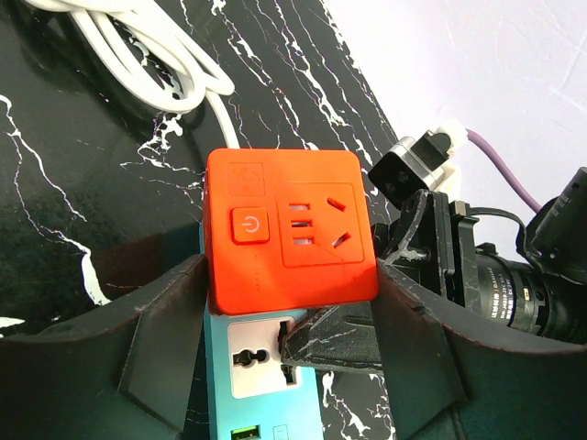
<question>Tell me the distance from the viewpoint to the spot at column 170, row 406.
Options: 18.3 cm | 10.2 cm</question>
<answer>10.2 cm</answer>
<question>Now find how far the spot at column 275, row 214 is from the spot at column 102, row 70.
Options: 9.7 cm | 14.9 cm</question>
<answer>14.9 cm</answer>
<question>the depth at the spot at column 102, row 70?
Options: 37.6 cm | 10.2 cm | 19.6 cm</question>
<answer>19.6 cm</answer>
